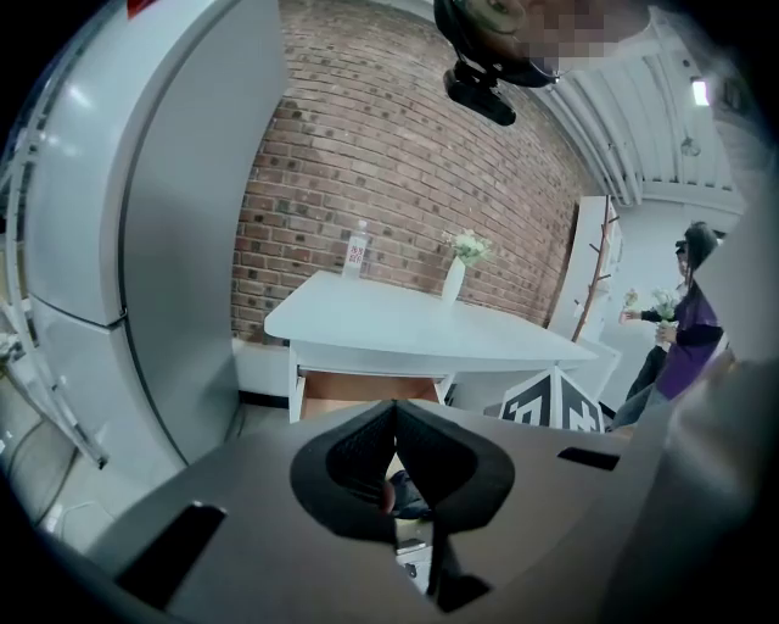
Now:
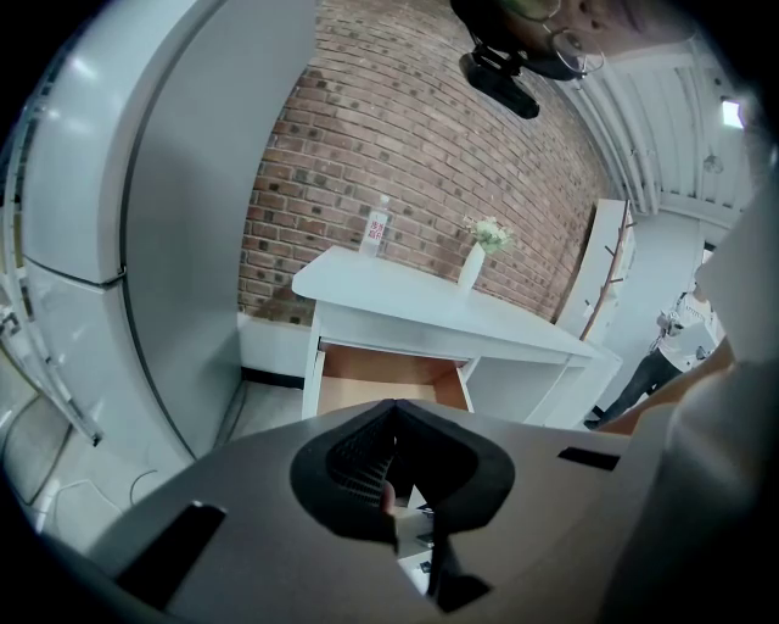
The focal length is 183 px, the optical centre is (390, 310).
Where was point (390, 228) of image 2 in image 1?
[371, 250]
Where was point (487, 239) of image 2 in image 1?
[466, 252]
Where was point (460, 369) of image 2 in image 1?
[438, 386]
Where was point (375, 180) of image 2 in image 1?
[354, 205]
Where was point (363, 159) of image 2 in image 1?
[341, 185]
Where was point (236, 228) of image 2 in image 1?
[225, 261]
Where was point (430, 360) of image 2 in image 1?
[409, 379]
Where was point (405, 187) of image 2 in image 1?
[383, 208]
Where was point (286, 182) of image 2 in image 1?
[270, 213]
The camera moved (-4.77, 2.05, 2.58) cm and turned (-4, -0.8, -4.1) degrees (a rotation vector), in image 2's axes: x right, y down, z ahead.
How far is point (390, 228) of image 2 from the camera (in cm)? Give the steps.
In image 1: (371, 250)
Lens distortion: small
Without the rotation = (371, 250) rotated by (4, 0.8, 4.1) degrees = (378, 234)
Parallax in x = 378 - 390 = -12 px
Pixels from centre = 378 - 390 = -12 px
Depth = (focal length * move right - pixels from centre * move ahead) / parallax = (183 * (-4.77) - (-12) * 2.58) / (-12) = (-872.91 - (-30.96)) / (-12) = -841.95 / (-12) = 70.2 cm
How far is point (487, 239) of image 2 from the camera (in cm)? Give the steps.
In image 1: (466, 252)
Lens distortion: too large to triangulate
Estimated depth ≈ 65.6 cm
